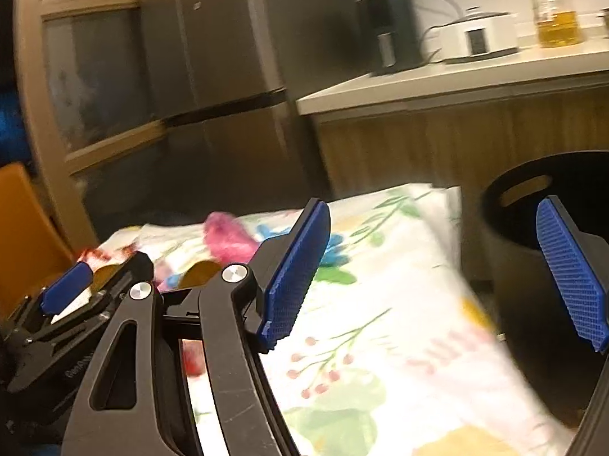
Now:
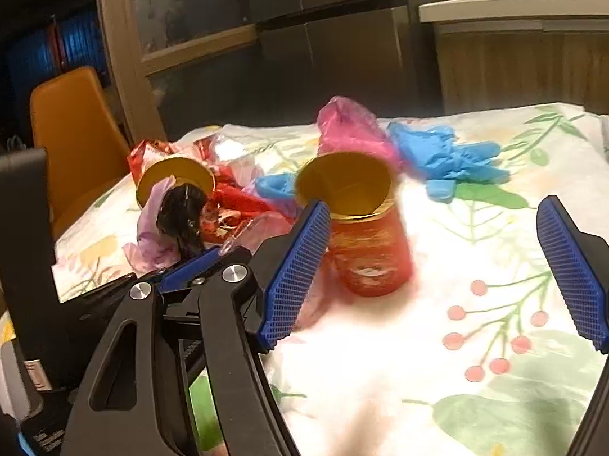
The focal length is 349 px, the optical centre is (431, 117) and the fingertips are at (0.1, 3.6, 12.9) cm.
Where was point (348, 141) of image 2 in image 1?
[224, 246]
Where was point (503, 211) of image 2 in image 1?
[337, 287]
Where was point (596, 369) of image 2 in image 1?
[383, 390]
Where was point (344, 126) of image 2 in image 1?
[221, 234]
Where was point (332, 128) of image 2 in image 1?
[212, 237]
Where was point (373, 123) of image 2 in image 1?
[242, 229]
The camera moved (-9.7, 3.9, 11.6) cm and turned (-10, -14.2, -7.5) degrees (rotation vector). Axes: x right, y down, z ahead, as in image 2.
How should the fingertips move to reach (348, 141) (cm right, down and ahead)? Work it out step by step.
Match in image 1: (224, 246)
Lens distortion: too large to triangulate
Depth by eye ~ 30.7 cm
Right of the camera ~ -7.5 cm
Down from the camera ~ 2.1 cm
From the fingertips = (right, down, depth) - fingertips = (-7.5, 2.1, 30.7) - (0.1, 3.6, 12.9) = (-7.6, -1.5, 17.8) cm
Would closing now pinch that exact spot? no
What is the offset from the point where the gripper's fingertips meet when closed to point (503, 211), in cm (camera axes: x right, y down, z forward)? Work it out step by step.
Match in image 1: (337, 287)
Lens distortion: too large to triangulate
Depth by eye ~ 29.1 cm
Right of the camera ~ 6.2 cm
Down from the camera ~ 8.1 cm
From the fingertips = (right, down, depth) - fingertips = (6.2, 8.1, 29.1) - (0.1, 3.6, 12.9) = (6.1, 4.5, 16.2) cm
Would closing now pinch that exact spot? no
